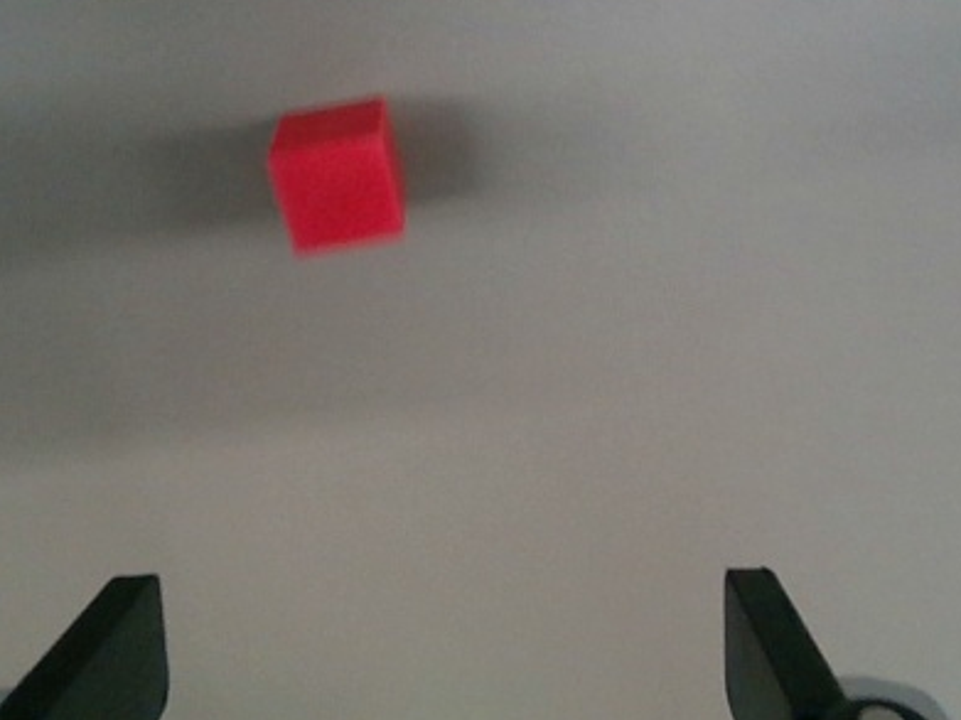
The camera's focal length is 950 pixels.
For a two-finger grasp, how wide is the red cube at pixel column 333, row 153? My estimate is 3.8cm.
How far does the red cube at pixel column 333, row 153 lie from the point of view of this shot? The red cube at pixel column 333, row 153 sits about 28.3cm away.
